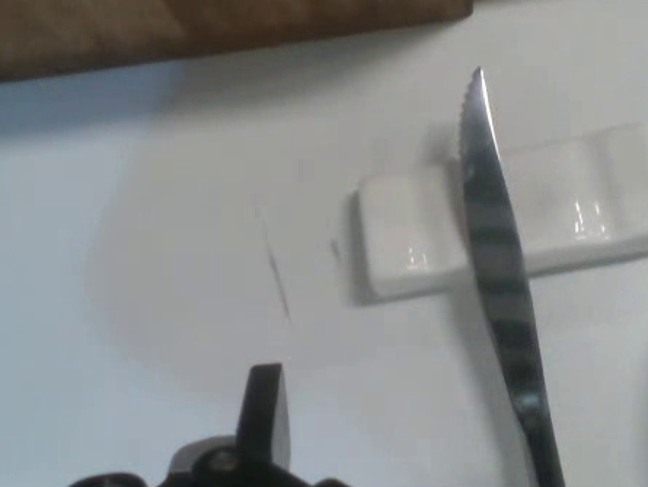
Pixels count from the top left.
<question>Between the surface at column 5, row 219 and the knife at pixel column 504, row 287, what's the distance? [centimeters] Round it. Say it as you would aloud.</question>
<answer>twenty centimetres</answer>
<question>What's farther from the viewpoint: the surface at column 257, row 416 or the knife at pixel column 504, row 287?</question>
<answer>the knife at pixel column 504, row 287</answer>
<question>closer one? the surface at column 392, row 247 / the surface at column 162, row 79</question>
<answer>the surface at column 392, row 247</answer>
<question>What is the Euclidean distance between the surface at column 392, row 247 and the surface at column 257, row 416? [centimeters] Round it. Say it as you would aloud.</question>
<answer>sixteen centimetres</answer>
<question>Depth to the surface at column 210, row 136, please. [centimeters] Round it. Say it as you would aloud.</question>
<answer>thirty-five centimetres</answer>
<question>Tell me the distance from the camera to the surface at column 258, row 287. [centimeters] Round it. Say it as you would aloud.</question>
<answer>thirty-three centimetres</answer>
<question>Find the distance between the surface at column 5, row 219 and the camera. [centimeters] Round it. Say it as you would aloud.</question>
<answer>thirty-six centimetres</answer>
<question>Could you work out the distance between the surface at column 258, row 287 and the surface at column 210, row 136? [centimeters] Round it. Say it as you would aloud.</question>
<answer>seven centimetres</answer>
